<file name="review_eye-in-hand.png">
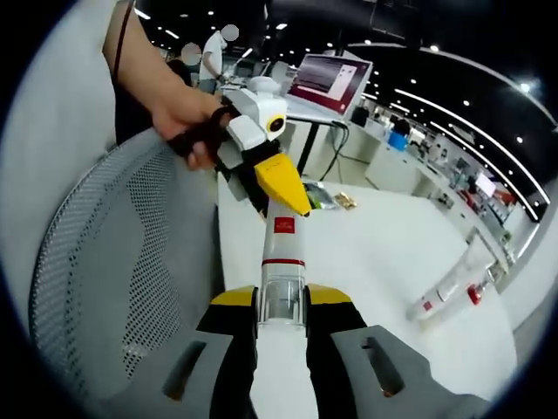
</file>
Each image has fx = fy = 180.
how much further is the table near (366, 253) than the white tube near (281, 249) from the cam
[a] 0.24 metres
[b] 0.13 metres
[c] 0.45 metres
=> a
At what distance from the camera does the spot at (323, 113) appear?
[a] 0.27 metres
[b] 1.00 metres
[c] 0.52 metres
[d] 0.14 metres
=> c
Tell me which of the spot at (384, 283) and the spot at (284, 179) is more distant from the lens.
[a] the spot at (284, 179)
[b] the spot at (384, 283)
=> b
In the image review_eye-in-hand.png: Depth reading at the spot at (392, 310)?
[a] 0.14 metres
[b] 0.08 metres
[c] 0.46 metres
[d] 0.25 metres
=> d
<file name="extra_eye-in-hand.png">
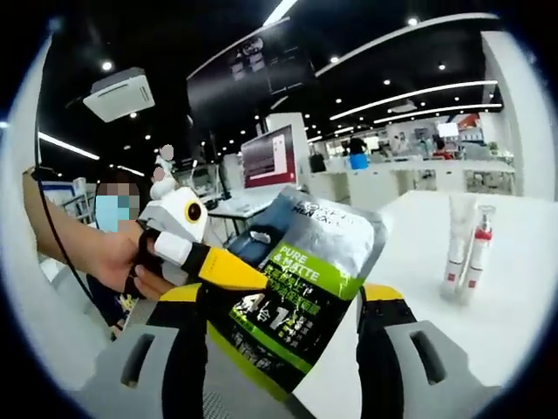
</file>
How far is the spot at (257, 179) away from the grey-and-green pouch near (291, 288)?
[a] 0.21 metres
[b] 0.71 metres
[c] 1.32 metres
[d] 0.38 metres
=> b
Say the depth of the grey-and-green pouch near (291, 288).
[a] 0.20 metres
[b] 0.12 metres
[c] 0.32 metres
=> b
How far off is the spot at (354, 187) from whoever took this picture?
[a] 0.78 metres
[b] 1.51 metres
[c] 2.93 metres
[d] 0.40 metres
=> c
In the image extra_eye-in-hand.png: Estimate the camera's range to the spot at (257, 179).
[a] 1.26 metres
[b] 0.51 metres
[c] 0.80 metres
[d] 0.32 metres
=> c
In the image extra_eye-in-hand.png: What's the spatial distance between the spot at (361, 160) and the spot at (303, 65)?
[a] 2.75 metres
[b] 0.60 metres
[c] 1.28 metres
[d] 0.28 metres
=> a
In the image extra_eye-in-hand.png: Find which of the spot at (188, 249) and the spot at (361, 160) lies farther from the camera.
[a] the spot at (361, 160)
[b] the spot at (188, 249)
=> a
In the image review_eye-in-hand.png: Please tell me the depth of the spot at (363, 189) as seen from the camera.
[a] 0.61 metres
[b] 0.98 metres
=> a
